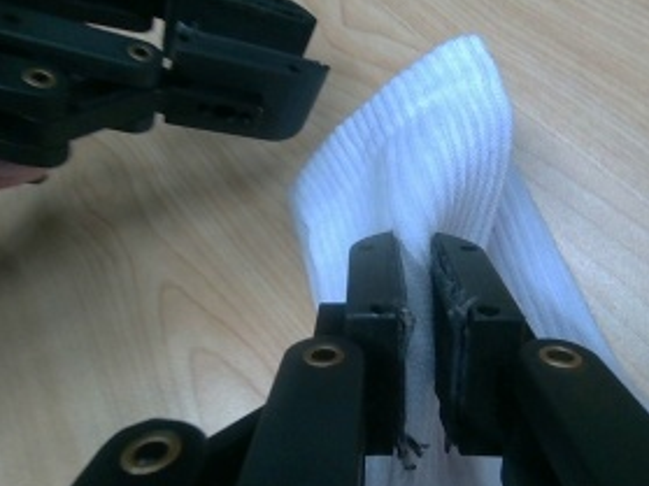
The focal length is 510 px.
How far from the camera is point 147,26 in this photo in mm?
148

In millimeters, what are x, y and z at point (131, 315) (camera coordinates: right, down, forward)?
(-66, 25, 177)

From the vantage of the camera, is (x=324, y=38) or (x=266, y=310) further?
(x=324, y=38)

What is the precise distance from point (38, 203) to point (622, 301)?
0.723 ft

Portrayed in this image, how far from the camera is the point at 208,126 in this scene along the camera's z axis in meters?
0.137

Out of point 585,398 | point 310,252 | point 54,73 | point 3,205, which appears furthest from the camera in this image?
point 3,205

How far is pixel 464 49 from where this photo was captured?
0.117 meters

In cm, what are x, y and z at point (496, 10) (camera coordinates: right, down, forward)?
(6.6, -8.8, 18.9)

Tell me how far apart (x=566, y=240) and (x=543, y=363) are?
8.6cm

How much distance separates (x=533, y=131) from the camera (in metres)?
0.160

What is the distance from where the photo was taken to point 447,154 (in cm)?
10.6

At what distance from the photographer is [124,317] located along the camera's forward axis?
0.178m

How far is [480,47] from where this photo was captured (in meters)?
0.116

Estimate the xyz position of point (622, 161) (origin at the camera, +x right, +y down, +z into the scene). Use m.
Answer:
(0.090, -0.025, 0.146)

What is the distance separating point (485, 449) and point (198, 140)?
166mm

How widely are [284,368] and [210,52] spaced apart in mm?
87

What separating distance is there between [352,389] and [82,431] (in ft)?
0.437

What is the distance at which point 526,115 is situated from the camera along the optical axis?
164 millimetres

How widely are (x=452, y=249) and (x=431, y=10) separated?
5.65 inches

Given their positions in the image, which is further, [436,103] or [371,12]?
[371,12]

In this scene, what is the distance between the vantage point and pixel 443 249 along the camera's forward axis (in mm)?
94

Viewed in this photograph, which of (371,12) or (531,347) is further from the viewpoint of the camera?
(371,12)

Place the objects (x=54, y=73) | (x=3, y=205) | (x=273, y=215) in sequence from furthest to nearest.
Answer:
1. (x=3, y=205)
2. (x=273, y=215)
3. (x=54, y=73)
